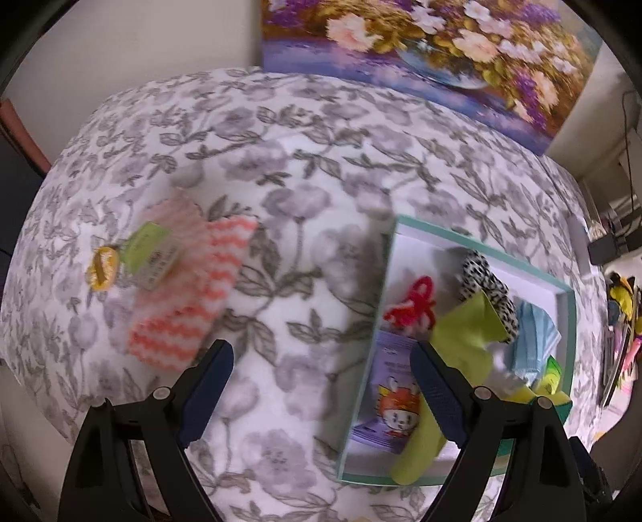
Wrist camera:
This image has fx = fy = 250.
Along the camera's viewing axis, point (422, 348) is 4 in out.
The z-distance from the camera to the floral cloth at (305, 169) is 10 in.
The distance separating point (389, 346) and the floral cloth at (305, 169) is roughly 8 in.
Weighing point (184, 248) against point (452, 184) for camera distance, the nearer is point (184, 248).
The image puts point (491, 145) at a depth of 12 in.
